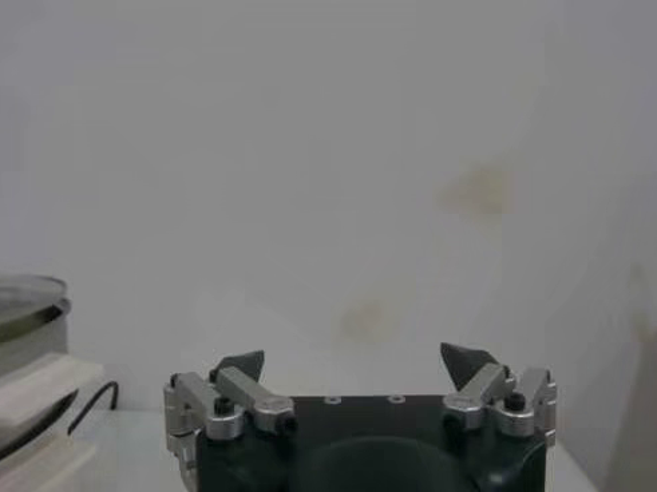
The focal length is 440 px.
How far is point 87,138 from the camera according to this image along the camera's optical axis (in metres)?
0.57

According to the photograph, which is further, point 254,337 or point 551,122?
point 254,337

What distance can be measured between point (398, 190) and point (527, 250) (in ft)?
0.61

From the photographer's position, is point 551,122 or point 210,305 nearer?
point 551,122

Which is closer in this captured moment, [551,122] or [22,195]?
[551,122]

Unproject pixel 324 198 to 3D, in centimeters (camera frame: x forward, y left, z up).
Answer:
(56.4, 0.5, 6.0)

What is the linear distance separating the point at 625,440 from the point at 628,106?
45.0cm

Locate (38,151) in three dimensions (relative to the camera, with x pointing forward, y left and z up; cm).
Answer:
(57.5, 37.8, 12.2)

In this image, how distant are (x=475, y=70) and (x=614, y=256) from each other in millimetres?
297

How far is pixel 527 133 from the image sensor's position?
53.9 cm

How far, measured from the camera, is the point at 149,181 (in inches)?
22.50

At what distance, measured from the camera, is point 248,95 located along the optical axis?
54.8cm

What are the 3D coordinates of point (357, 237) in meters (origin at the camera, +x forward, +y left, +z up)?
(0.570, -0.038, 0.011)

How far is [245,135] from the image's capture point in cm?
55.5

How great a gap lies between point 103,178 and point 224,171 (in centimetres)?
16.0

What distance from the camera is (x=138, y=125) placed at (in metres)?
0.56

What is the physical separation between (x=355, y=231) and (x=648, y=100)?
389mm

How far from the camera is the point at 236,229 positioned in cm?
57.6

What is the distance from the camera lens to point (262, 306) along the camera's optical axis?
59.2cm

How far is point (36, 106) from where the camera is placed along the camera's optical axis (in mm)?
564

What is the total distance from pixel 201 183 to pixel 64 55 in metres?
0.23
